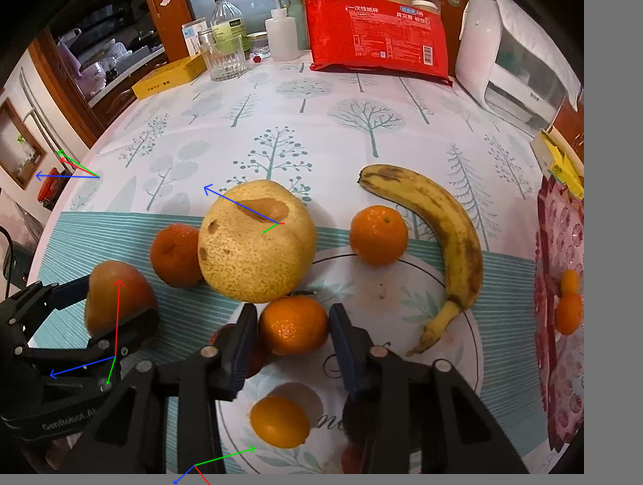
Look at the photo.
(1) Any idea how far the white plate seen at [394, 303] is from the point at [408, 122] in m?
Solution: 0.227m
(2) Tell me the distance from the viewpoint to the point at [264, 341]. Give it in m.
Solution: 0.112m
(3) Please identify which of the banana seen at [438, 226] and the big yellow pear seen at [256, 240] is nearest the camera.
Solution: The big yellow pear
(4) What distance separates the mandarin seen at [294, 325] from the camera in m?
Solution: 0.107m
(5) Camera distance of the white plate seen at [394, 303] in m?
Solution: 0.140m
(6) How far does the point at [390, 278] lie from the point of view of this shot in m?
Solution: 0.148m
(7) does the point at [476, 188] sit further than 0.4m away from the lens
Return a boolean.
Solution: False
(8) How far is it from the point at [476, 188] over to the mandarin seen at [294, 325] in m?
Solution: 0.235m
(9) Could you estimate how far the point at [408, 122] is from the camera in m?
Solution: 0.221m
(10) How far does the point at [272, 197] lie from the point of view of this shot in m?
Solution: 0.118m
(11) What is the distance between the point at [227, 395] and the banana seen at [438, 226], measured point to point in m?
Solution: 0.168m
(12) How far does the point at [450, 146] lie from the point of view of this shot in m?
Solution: 0.202m
